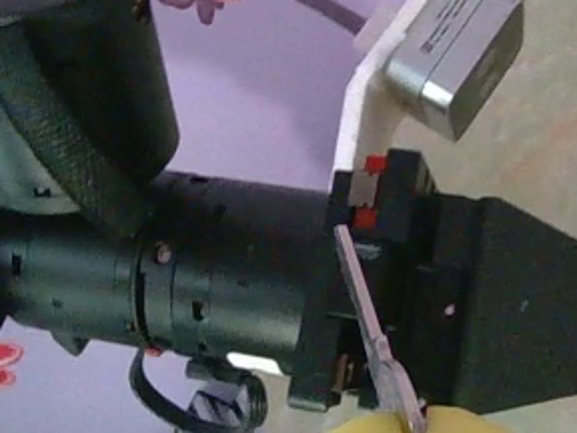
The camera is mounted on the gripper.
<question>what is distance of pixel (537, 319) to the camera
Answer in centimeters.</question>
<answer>19.8cm</answer>
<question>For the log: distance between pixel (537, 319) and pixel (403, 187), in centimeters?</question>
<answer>5.0cm</answer>
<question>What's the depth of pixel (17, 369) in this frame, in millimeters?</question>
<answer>739mm</answer>
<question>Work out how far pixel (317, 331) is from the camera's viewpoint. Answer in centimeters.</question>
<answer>19.0cm</answer>
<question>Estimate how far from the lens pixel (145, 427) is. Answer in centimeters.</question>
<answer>78.1cm</answer>
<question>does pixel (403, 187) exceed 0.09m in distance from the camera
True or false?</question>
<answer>true</answer>
